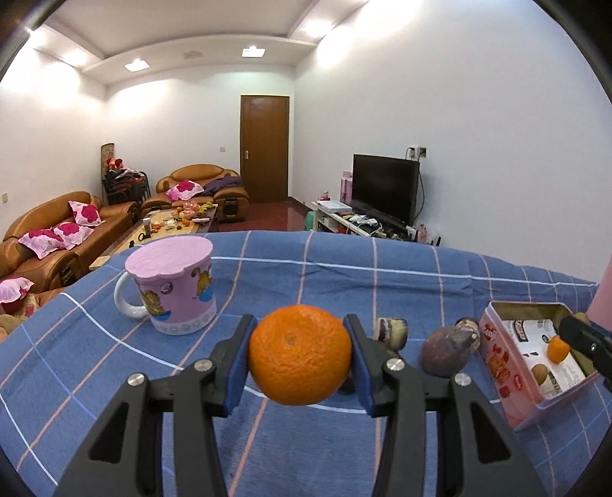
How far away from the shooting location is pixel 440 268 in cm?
27.3

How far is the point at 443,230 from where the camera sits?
1316mm

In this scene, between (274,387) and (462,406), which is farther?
(274,387)

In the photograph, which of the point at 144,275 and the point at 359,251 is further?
the point at 359,251

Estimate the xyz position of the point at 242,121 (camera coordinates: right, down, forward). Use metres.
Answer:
(-1.001, -2.481, 3.514)

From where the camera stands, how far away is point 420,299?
260 mm

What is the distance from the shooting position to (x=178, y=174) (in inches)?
125.55

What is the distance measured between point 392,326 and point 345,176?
2.275 meters

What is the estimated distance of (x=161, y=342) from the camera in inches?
8.19

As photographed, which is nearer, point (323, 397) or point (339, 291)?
point (323, 397)

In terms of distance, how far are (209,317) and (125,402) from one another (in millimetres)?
203

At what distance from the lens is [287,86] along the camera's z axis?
3.468m

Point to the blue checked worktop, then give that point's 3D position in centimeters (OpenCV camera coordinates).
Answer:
[344,279], at (5.6, 2.2, 28.5)

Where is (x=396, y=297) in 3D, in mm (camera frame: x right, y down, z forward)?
(119, 44, 266)

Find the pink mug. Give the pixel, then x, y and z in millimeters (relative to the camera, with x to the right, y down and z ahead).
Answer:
(172,287), at (-119, 24, 197)

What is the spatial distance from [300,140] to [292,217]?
139.7 centimetres

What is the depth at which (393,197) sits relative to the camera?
5.119ft

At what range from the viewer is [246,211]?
315.2 centimetres

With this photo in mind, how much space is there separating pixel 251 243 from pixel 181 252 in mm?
122
